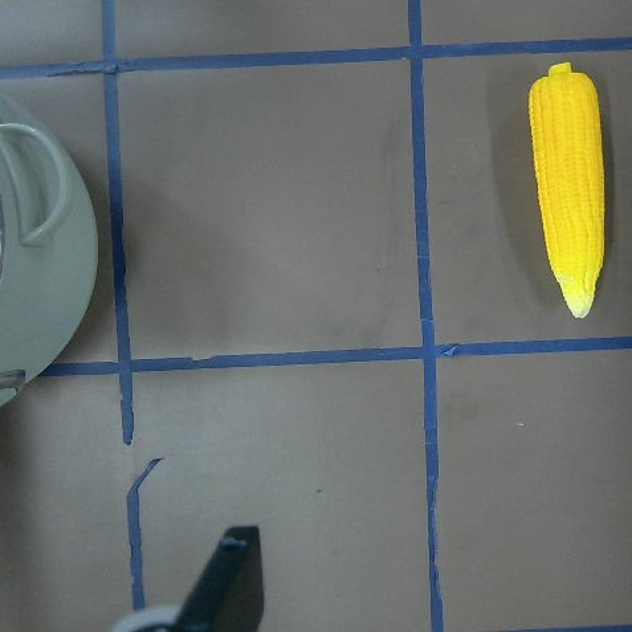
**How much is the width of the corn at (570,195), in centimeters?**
4.8

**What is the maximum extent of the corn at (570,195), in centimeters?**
18.9

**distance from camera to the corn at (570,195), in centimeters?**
44.7

